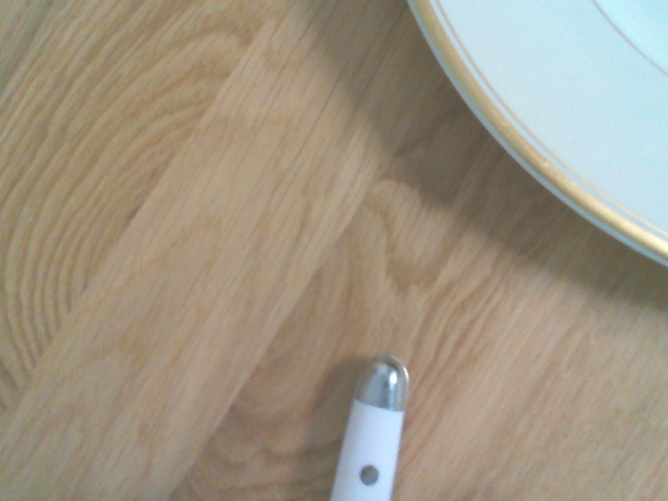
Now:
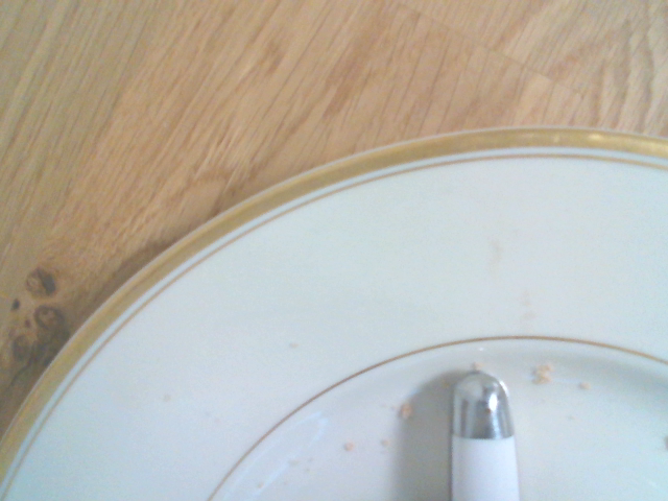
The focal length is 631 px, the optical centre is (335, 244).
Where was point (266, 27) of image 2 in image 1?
out of view
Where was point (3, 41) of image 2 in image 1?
out of view
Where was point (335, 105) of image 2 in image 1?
out of view
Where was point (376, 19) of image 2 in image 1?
out of view
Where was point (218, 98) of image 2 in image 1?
out of view
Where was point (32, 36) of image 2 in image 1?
out of view
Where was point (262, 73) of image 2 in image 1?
out of view
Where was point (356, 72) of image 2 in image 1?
out of view
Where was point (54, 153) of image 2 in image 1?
out of view
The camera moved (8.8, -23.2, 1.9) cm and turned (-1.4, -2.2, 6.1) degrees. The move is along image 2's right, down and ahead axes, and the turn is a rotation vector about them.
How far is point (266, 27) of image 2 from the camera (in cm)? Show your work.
Same point in image 1: out of view, so can't triangulate
Depth by eye ≈ 16.8 cm
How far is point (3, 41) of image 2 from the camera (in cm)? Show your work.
Same point in image 1: out of view, so can't triangulate
Depth by eye ≈ 17.0 cm
